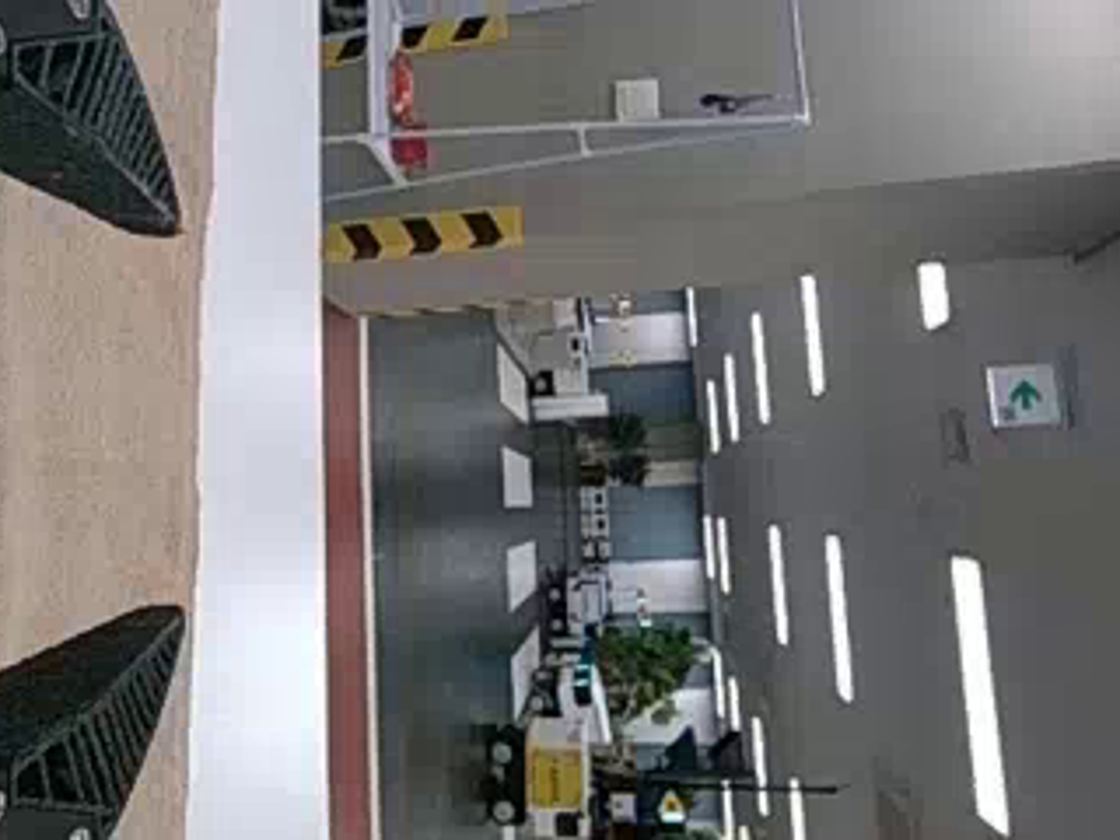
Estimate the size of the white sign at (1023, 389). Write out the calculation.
True span ~ 21.8 cm
Edge pixels: (1022, 364), (1026, 424)
Span in the image = sqrt((1026 - 1022)**2 + (424 - 364)**2) = 60 px
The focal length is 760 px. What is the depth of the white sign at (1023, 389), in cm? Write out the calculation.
Depth = focal length * true span / span in the image = 760 * 21.8 / 60 = 276.1 cm
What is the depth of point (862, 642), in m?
5.423
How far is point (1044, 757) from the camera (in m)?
3.048
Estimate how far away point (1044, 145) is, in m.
1.962
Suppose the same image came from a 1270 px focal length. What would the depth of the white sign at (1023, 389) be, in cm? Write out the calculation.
Depth = focal length * true span / span in the image = 1270 * 21.8 / 60 = 461.4 cm
